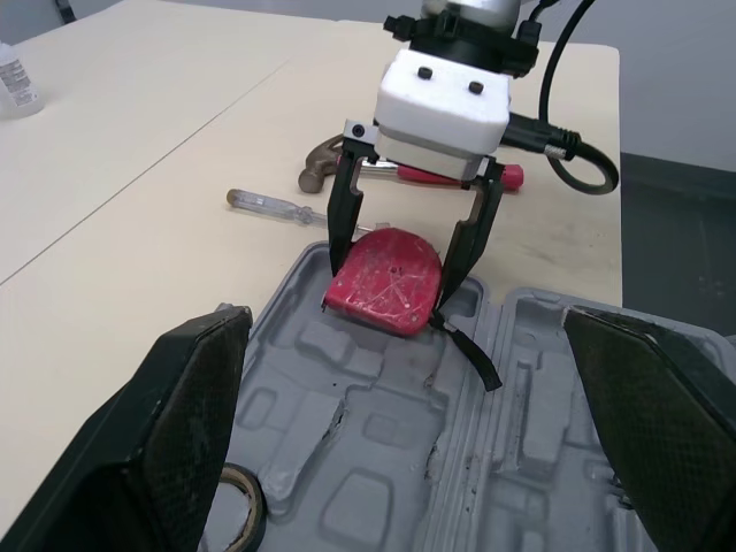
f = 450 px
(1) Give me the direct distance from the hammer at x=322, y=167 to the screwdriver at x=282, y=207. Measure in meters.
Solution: 0.056
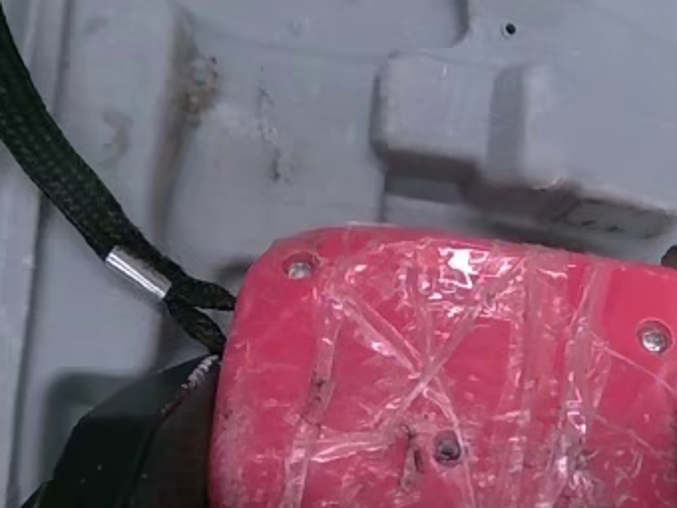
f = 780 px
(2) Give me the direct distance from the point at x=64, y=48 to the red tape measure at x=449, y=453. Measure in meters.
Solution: 0.074
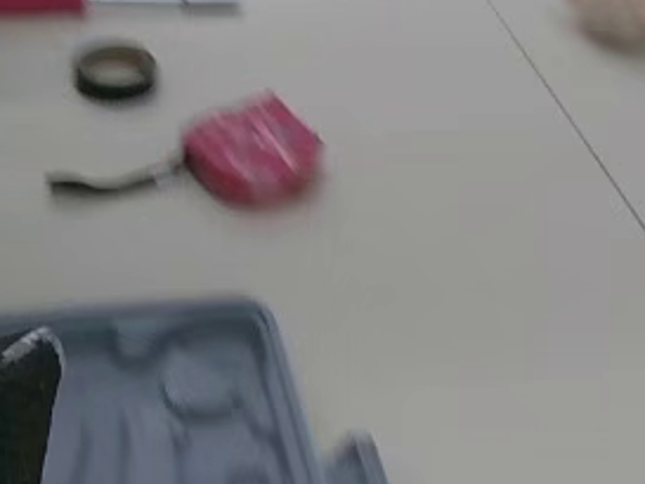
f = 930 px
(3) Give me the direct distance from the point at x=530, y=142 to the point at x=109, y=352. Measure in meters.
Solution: 0.263
